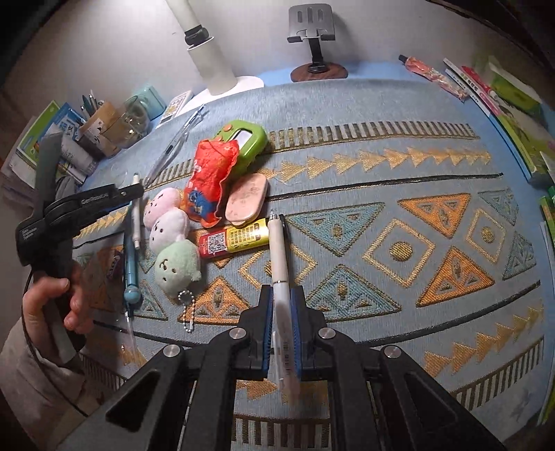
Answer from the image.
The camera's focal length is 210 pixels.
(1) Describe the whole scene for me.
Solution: A table covered with a grey-blue cloth in a geometric pattern holds a small cluster of items, including pens, a red packet, a yellow tube and small plush-looking toys. Books and stationery sit around the edges, and a white stand rises at the back. A hand holds a black device at the left, and dark gripper fingers reach in from the bottom.
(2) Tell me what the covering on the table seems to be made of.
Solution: Woven fabric
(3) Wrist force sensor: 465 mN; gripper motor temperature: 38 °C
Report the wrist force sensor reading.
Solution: 465 mN
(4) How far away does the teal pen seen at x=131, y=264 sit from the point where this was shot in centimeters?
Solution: 19.7
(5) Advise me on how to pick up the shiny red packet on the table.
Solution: Pinch it gently by an edge so the thin wrapper doesn't tear or crush.
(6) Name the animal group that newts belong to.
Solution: Amphibians
